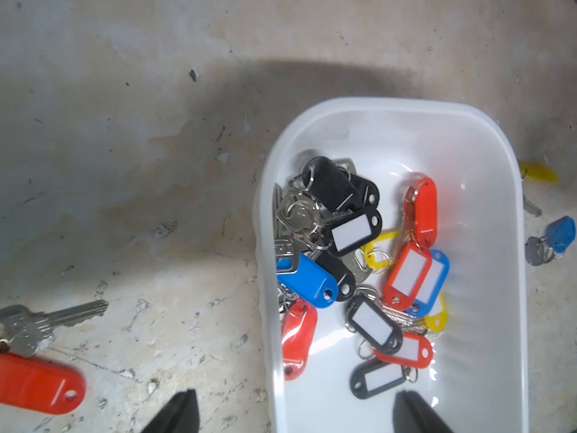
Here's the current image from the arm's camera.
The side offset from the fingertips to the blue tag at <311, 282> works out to 0.3 cm to the right.
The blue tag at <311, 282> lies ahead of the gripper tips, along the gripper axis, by 9.6 cm.
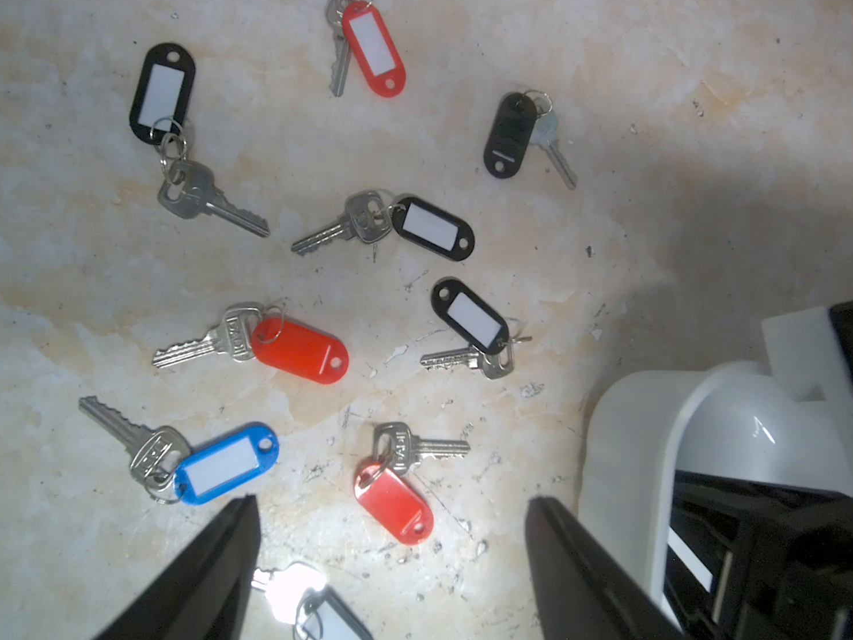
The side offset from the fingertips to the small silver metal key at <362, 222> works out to 2.3 cm to the left.
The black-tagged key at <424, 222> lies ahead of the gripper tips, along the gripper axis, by 14.0 cm.
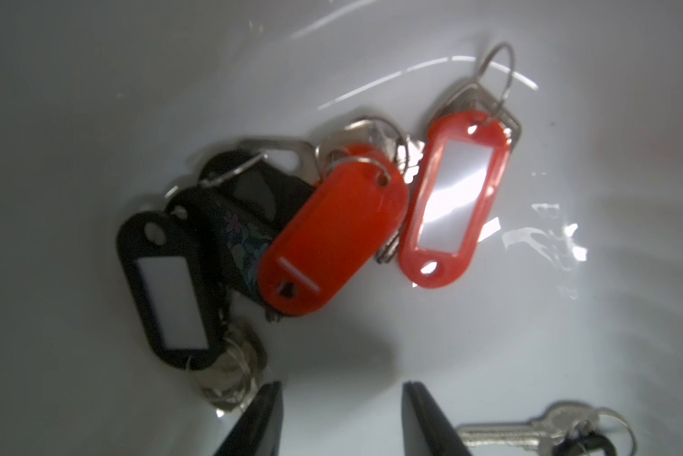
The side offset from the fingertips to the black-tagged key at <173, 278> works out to 5.5 cm to the left.
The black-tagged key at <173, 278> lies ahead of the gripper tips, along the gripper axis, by 1.4 cm.
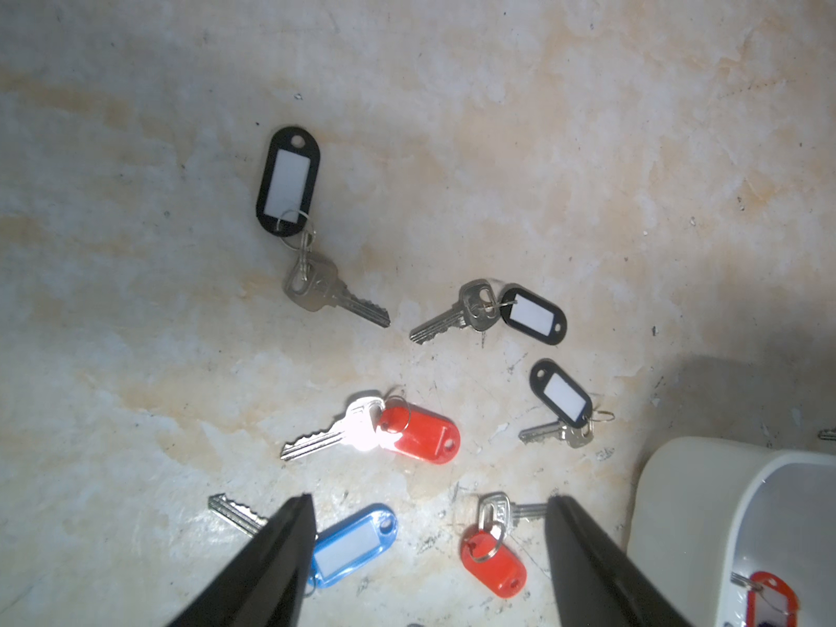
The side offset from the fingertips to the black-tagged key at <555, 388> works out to 6.9 cm to the right.
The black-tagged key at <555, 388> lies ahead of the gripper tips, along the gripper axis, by 10.7 cm.
